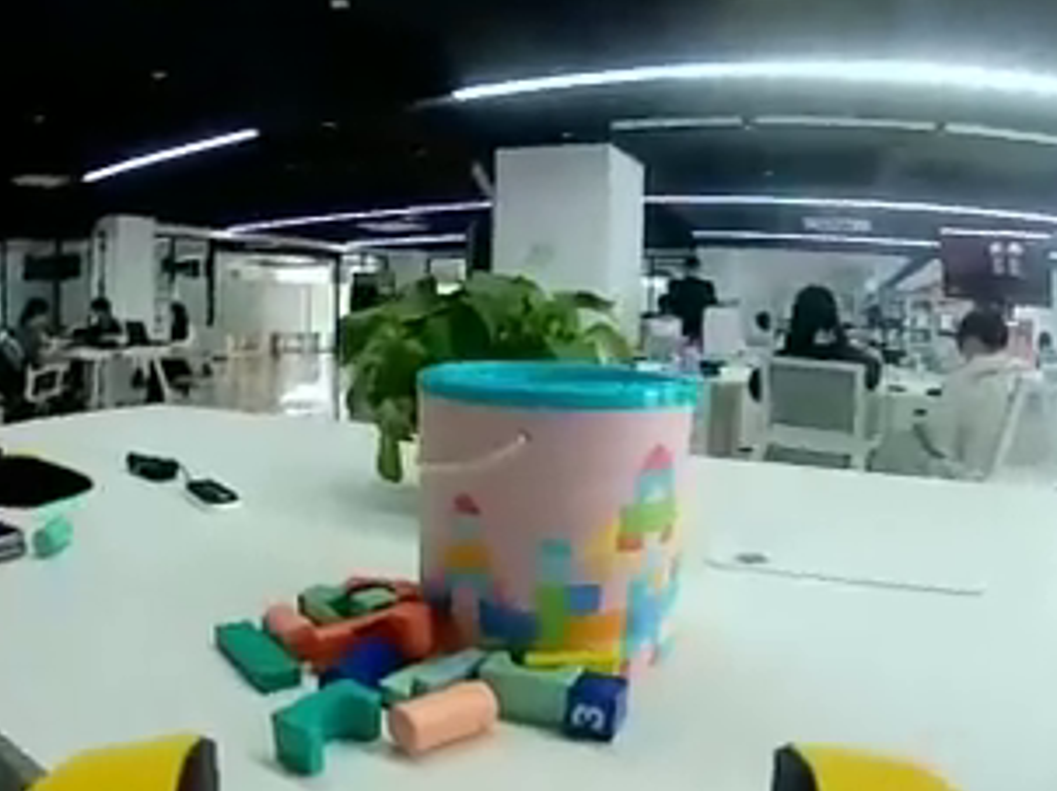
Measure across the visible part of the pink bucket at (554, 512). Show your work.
Real size ≈ 17.4 cm
Opposite edges: (420, 490), (677, 524)
Size in pixels = √((677 − 420)² + (524 − 490)²) = 259 px
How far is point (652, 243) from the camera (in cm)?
575.4
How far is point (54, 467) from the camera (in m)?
0.310
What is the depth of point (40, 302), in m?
5.376
